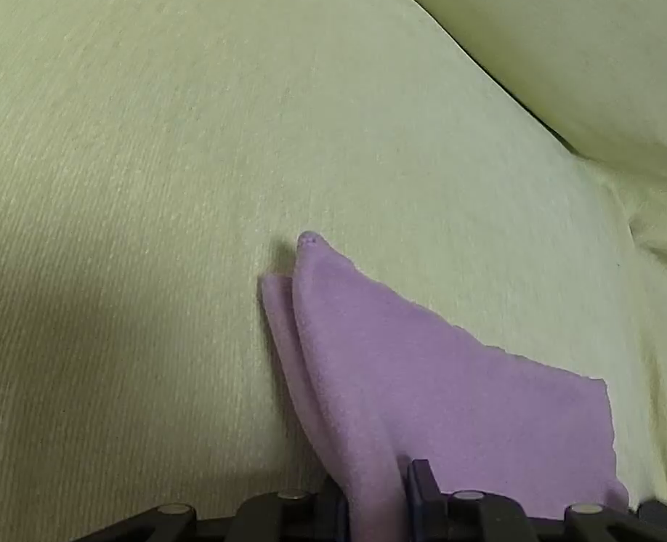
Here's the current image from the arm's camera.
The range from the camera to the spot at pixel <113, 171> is 5.5 inches.
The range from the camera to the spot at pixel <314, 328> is 6.3 inches.
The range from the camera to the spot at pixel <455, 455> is 7.0 inches.
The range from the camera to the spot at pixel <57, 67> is 5.5 inches.
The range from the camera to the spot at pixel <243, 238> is 6.5 inches.
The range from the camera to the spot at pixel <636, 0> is 13.0 inches.
